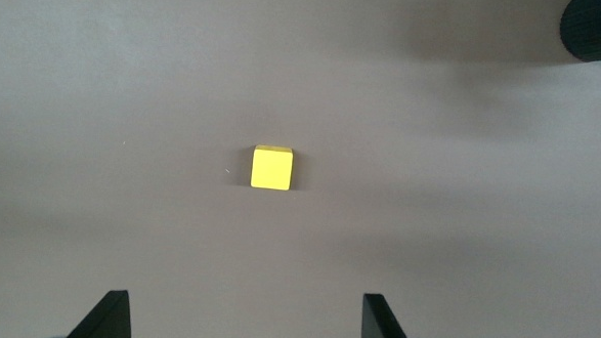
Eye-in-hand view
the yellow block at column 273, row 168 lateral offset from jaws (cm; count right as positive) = +1.1
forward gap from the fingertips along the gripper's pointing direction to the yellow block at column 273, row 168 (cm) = 35.4
